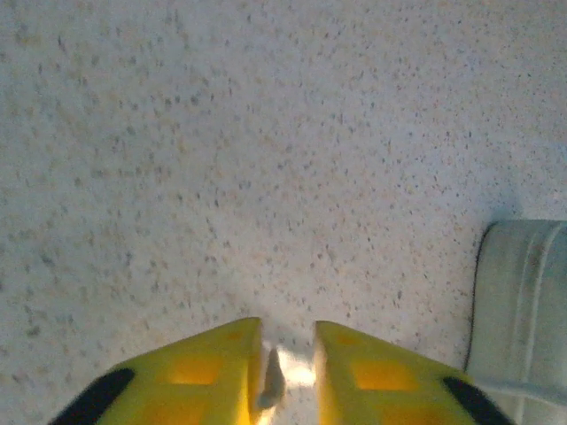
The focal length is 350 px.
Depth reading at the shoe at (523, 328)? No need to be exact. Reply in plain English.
The distance from the camera to the shoe at (523, 328) comes out to 212 mm.
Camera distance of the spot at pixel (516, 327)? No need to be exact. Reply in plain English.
The distance from the camera to the spot at pixel (516, 327) comes out to 215 mm.
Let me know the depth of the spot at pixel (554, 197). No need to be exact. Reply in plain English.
The range from the camera to the spot at pixel (554, 197) is 319 mm.
